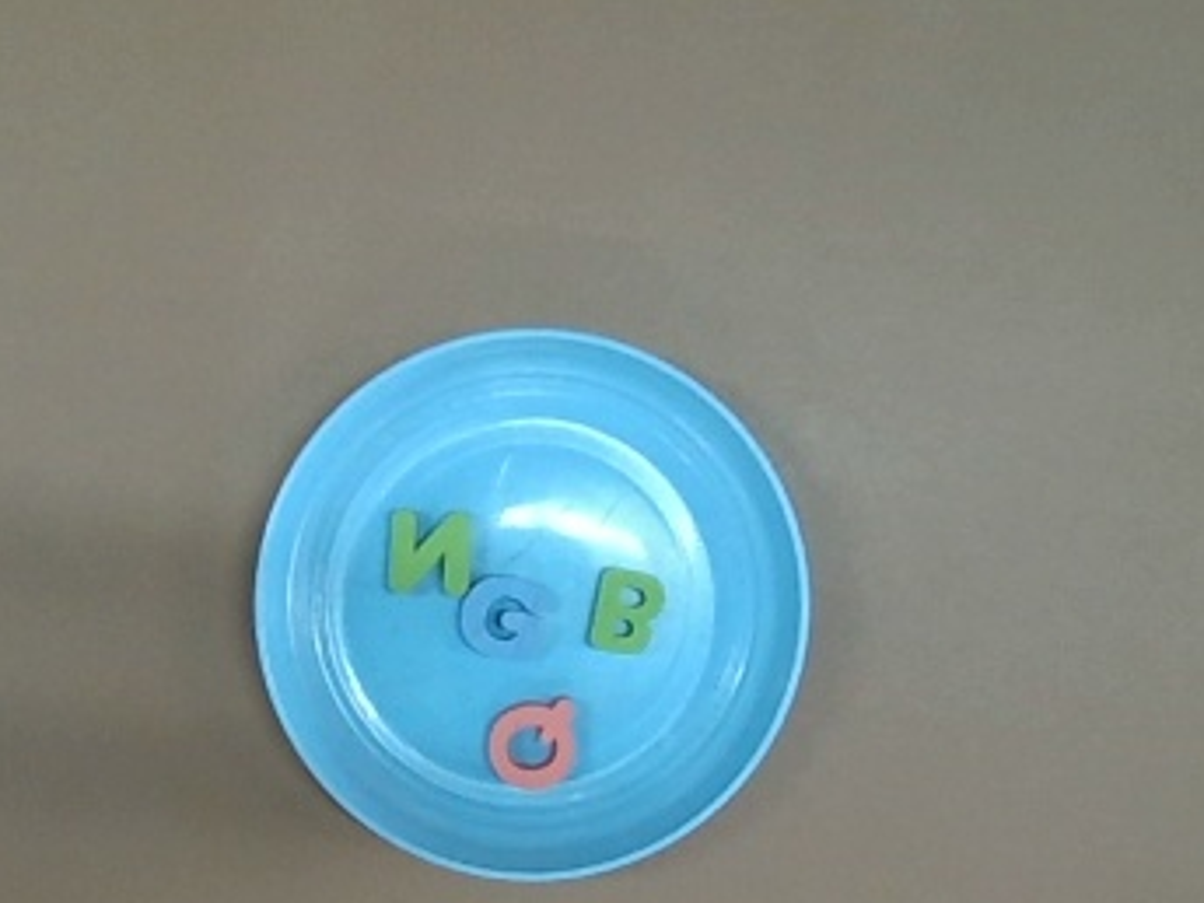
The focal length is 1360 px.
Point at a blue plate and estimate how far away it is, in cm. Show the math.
Position in the image: (533, 572)
Edge pixels: (257, 603), (806, 603)
Size in pixels = 806 - 257 = 549 px
True size ≈ 19.7 cm
Depth = focal length * true size / size in pixels = 1360 * 19.7 / 549 = 48.8 cm
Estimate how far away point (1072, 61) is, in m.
0.48
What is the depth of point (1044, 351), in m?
0.49
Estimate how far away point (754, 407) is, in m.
0.50
